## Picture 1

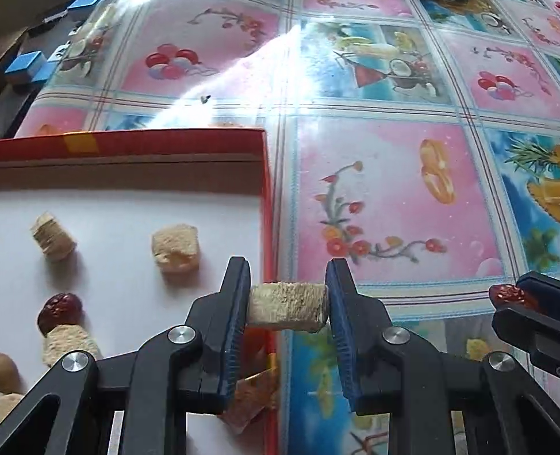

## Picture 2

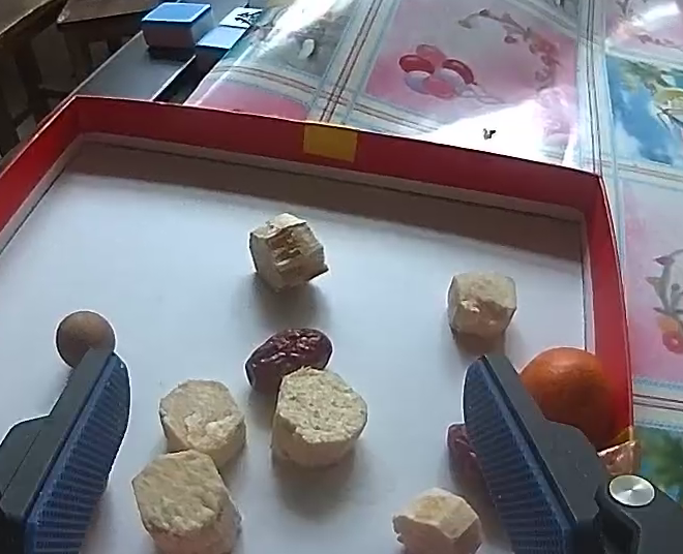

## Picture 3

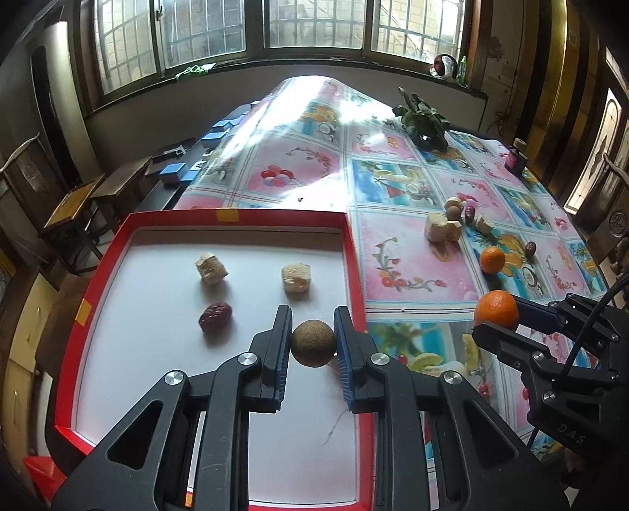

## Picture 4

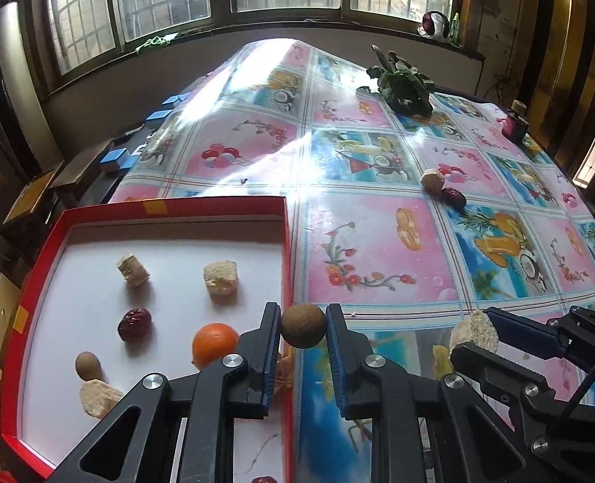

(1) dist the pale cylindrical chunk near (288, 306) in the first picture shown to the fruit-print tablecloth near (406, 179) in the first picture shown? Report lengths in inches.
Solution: 5.9
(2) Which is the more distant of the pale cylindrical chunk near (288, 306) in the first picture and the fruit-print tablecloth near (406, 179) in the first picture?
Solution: fruit-print tablecloth
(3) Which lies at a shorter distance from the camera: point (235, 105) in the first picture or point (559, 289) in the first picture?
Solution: point (559, 289) in the first picture
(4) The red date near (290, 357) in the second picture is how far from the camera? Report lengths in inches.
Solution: 8.4
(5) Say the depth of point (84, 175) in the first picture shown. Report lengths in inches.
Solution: 8.5
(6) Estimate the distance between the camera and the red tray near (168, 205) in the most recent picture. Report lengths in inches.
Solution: 8.8
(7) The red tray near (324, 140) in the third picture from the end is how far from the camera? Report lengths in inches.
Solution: 11.3
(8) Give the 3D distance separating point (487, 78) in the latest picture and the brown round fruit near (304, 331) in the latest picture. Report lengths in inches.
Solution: 68.0
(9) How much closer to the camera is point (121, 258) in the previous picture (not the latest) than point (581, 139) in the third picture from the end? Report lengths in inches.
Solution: 4.7
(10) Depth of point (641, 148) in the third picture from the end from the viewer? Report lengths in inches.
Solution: 13.1
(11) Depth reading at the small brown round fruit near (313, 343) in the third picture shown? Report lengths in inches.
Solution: 4.0
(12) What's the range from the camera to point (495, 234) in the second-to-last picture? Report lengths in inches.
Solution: 11.1
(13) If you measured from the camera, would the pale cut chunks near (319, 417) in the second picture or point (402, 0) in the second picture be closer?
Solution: pale cut chunks near (319, 417) in the second picture
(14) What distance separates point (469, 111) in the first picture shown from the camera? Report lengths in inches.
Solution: 9.9
